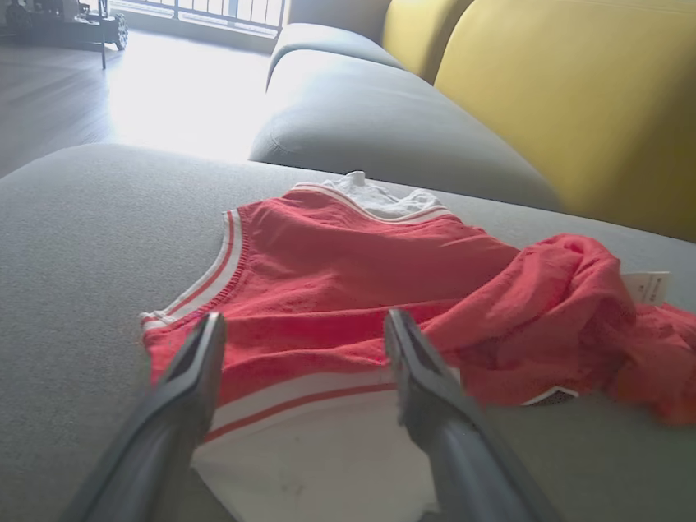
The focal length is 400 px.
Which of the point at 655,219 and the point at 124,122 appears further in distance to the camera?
the point at 124,122

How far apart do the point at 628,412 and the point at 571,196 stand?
60.5cm

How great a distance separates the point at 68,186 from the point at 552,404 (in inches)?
16.04

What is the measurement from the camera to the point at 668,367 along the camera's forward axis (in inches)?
9.62

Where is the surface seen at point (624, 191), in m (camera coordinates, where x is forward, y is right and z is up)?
(0.708, 0.454, 0.114)

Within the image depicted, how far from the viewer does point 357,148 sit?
2.220 ft

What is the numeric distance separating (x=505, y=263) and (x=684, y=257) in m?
0.36

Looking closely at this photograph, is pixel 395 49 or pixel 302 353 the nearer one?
pixel 302 353

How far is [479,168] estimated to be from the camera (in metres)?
0.73

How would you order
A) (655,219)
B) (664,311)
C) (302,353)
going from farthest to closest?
(655,219) → (664,311) → (302,353)

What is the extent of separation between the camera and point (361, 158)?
67.3 cm

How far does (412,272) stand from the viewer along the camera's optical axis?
284 mm

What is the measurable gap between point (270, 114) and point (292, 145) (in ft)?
0.48

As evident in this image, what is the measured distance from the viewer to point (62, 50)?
1908mm

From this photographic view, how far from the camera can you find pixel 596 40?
0.80 metres

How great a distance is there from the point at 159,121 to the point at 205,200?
1324mm

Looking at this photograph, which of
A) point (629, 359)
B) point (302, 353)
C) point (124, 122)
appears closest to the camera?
point (302, 353)

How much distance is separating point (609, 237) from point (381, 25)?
87.87 inches

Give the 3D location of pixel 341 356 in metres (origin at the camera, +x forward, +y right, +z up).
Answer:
(0.187, -0.004, -0.044)

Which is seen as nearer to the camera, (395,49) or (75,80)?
(75,80)

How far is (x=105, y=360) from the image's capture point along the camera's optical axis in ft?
0.64

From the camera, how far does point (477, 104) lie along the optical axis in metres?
1.16

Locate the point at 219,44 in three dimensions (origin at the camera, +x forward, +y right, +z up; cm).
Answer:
(283.2, -93.5, 158.4)
